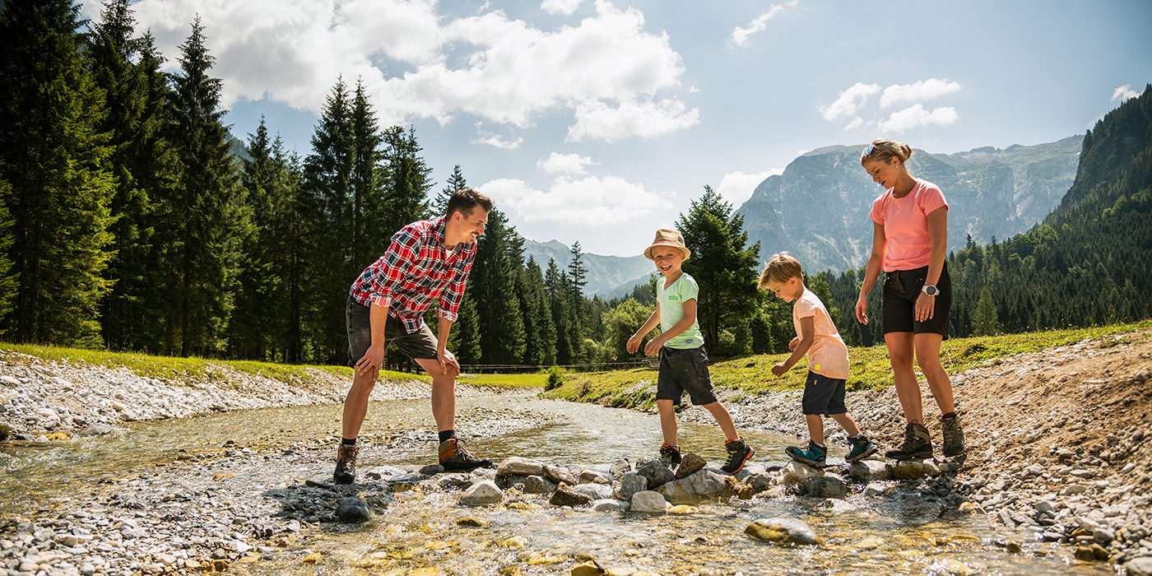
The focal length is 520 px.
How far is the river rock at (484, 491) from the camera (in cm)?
464.1
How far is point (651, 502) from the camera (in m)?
4.359
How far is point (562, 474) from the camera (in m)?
5.297
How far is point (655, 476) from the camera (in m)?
4.883
